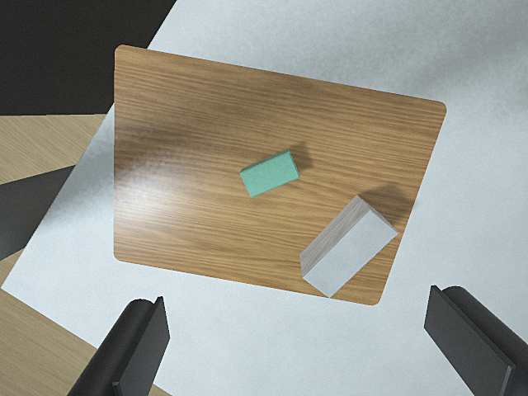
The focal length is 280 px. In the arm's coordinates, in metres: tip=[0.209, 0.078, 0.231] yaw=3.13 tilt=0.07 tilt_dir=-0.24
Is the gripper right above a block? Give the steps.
Block: at (270, 173)
Where the gripper would land: (284, 179)
Offset right in the image: about -0.014 m
Offset up in the image: about 0.006 m
Image right, in the arm's axes = (cos(yaw), sin(yaw)) = (cos(3.13), sin(3.13)) = (-1.000, 0.012)
Image up, in the arm's axes = (-sin(yaw), cos(yaw)) = (-0.012, -1.000)
Move = offset right * image right + offset up * image up = -0.014 * (-1.000, 0.012) + 0.006 * (-0.012, -1.000) = (0.014, -0.006) m
Goal = tip + move = (0.209, 0.078) + (0.014, -0.006) = (0.223, 0.072) m
Distance to move = sqrt(0.014^2 + (-0.006)^2) = 0.015 m
Lined up (within 0.02 m)? 0.015 < 0.02, so yes
